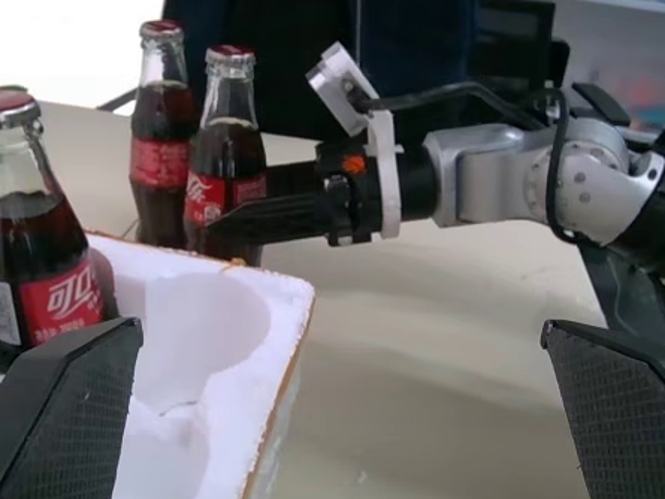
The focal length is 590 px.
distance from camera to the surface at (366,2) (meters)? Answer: From where the picture was taken, the surface at (366,2) is about 0.779 meters away.
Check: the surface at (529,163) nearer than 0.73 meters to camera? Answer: Yep
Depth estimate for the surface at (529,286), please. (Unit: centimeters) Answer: From the lens, the surface at (529,286) is about 49.0 centimeters away.
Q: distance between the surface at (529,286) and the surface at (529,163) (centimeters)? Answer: The segment joining the surface at (529,286) and the surface at (529,163) has a length of 16.8 centimeters.
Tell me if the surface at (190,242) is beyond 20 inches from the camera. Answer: Nope
